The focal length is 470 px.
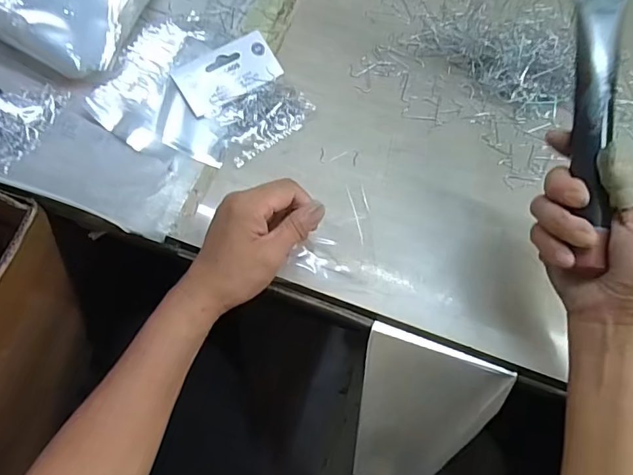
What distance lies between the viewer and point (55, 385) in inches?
20.21

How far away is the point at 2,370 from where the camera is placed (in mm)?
413

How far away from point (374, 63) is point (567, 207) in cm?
24.4

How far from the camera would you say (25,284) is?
401mm

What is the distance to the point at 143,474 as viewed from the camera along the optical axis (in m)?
0.34

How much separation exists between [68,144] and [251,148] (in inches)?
6.53

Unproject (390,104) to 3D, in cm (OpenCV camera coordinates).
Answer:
(7.2, -13.0, 46.4)

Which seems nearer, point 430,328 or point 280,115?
point 430,328

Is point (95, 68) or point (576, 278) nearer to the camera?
point (576, 278)

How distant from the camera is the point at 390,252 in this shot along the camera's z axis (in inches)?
15.97

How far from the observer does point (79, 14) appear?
0.41m

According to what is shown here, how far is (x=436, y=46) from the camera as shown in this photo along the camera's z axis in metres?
0.49

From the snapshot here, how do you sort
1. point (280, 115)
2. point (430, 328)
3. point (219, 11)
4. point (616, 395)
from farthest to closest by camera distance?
point (219, 11)
point (280, 115)
point (430, 328)
point (616, 395)

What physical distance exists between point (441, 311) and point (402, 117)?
0.621ft

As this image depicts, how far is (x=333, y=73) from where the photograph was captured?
0.47m

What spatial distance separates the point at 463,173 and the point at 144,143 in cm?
29.1

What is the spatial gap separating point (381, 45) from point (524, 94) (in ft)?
0.49

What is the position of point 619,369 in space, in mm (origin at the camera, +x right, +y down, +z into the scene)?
(196, 86, 318)

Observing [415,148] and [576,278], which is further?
[415,148]

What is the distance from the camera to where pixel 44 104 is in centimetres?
41.8

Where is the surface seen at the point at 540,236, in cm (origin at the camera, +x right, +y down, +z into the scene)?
(15.8, -0.1, 34.4)

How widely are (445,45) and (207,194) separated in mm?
291

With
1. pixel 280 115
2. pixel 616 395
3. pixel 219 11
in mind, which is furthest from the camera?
pixel 219 11
